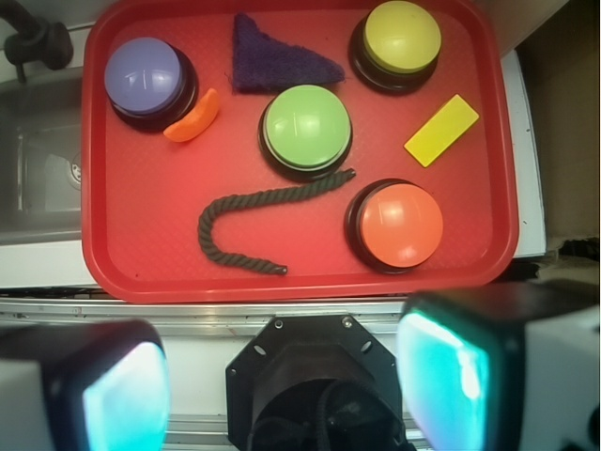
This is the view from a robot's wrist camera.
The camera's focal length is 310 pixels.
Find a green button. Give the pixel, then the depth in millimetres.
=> <307, 128>, 269 millimeters
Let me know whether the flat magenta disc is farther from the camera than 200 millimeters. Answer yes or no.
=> Flat magenta disc not visible
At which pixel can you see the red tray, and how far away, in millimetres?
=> <123, 268>, 293 millimeters
